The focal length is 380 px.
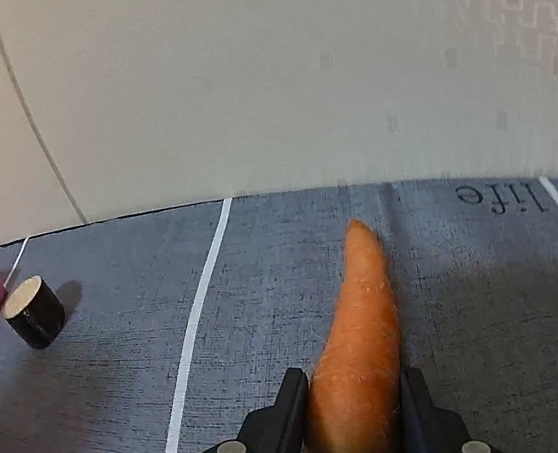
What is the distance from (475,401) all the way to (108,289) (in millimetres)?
195

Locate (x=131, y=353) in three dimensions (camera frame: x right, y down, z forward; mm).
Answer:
(-73, 57, 164)

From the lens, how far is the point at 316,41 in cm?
16.6

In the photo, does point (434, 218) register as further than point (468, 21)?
Yes

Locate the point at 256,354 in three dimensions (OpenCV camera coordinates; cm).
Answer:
(-1.0, 5.2, 14.8)

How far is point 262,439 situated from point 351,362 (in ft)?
0.126

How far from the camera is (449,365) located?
4.79 inches

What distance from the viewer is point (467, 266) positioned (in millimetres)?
154

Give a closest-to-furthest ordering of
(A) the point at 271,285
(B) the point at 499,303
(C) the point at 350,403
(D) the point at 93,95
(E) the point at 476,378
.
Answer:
1. (C) the point at 350,403
2. (E) the point at 476,378
3. (B) the point at 499,303
4. (A) the point at 271,285
5. (D) the point at 93,95

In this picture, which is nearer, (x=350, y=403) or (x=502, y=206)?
(x=350, y=403)

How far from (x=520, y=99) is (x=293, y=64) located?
122mm

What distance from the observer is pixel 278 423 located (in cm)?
8.6

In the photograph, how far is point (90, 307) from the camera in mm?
195

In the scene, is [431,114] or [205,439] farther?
[431,114]

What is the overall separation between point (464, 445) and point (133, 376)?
0.141 meters

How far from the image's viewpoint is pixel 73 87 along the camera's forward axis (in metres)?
0.191

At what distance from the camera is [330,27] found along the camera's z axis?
0.161 m

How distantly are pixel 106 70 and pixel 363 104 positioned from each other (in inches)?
5.66

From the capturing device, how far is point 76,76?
187mm

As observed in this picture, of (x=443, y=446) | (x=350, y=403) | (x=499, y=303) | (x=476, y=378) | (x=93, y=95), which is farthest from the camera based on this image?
(x=93, y=95)

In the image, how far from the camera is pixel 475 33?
0.488 ft

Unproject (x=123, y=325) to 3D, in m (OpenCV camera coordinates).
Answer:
(-0.082, 0.047, 0.178)

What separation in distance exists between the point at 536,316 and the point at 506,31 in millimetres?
139
